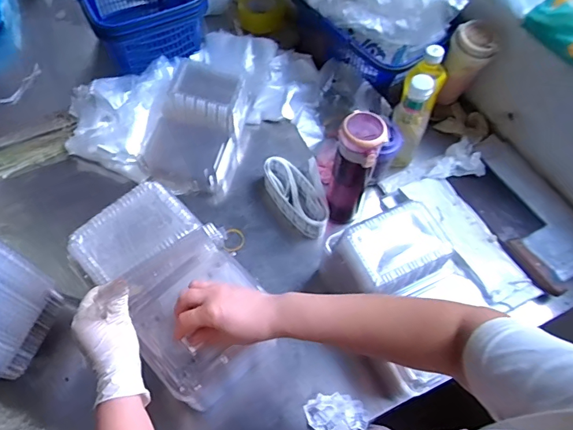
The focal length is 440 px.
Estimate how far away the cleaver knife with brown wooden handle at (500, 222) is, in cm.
83.5
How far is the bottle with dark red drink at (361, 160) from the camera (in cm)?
76.7
